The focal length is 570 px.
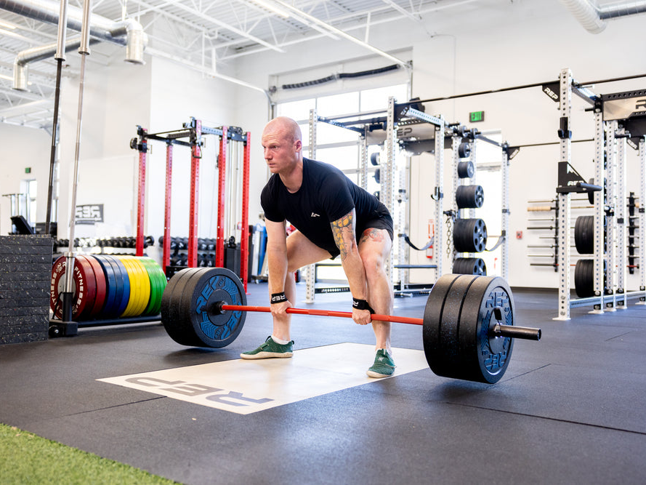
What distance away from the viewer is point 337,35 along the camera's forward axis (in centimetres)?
1001

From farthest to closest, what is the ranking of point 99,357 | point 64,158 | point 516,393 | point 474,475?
1. point 64,158
2. point 99,357
3. point 516,393
4. point 474,475

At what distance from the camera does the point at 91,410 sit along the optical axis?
1.66 meters

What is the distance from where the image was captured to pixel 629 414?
168 centimetres

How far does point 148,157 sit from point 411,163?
4742 mm

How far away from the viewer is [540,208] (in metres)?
8.51

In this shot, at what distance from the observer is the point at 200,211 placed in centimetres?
1115

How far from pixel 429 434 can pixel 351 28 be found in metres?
8.73

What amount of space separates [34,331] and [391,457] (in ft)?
8.27

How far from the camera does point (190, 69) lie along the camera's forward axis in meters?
11.0

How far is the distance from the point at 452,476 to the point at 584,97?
4687mm

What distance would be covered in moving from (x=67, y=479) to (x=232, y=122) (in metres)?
11.4

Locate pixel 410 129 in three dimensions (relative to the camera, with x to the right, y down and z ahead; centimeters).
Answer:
(104, -134, 666)

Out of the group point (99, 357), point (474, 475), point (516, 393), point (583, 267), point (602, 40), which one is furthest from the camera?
point (602, 40)

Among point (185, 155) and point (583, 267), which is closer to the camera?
point (583, 267)

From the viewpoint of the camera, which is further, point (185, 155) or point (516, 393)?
point (185, 155)

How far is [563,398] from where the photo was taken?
188 cm

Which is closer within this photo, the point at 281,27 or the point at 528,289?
the point at 528,289

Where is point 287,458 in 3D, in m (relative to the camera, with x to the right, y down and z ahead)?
(-0.08, 0.48, 1.27)

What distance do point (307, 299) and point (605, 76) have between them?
562 centimetres

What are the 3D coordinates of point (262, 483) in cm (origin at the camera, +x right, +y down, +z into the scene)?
(-12, 48, 112)

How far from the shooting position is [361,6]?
9649 mm

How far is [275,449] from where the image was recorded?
1.33m
